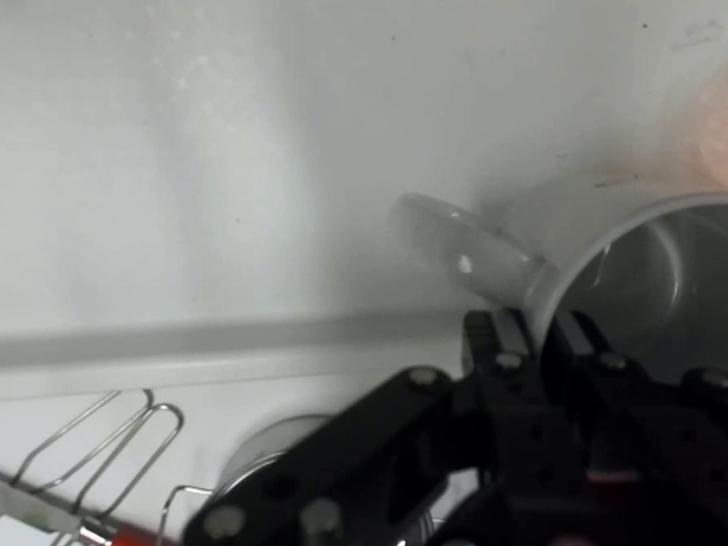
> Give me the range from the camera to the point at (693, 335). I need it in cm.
19.9
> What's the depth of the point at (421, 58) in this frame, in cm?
23.3
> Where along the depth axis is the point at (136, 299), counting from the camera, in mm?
250
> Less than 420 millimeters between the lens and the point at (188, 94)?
Yep.
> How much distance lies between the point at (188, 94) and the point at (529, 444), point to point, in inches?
7.5
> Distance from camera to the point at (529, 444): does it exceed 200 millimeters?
Nope.
